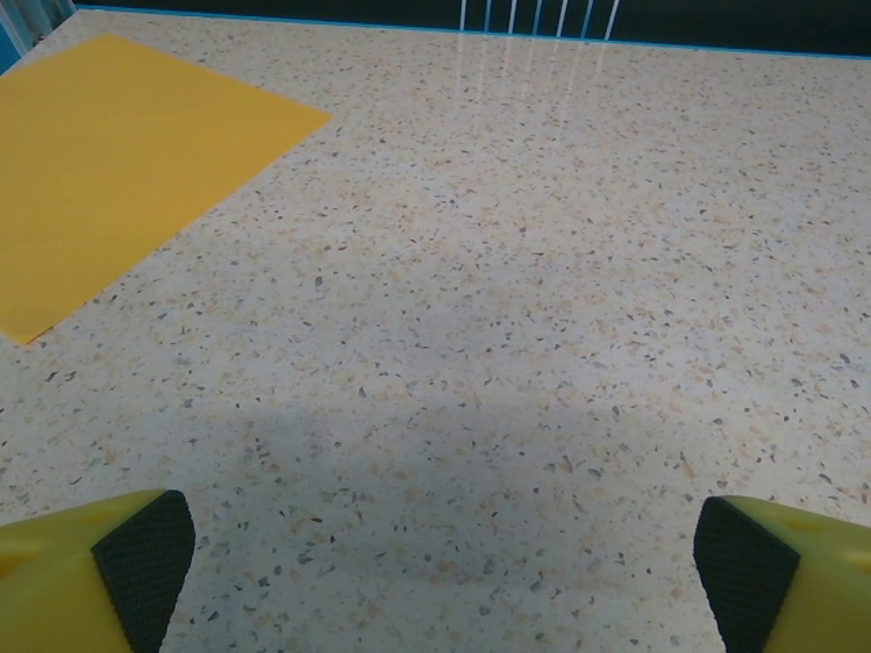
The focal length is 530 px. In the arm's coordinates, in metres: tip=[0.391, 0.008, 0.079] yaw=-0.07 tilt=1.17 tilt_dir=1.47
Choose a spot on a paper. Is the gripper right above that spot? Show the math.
Paper: pixel (125, 139)
Going straight down, the gripper lands at: (429, 609)
Gap right in the image: about -0.166 m
Gap up in the image: about 0.221 m
Image right, in the arm's axes = (cos(yaw), sin(yaw)) = (cos(-0.07), sin(-0.07)) = (0.998, -0.070)
Image up, in the arm's axes = (-sin(yaw), cos(yaw)) = (0.070, 0.998)
Move = gap right * image right + gap up * image up = -0.166 * (0.998, -0.070) + 0.221 * (0.070, 0.998) = (-0.150, 0.232) m
Target = tip + move = (0.391, 0.008) + (-0.150, 0.232) = (0.241, 0.240) m
Distance to move = sqrt((-0.150)^2 + 0.232^2) = 0.276 m
Lined up (within 0.02 m)? 0.276 >= 0.02, so no
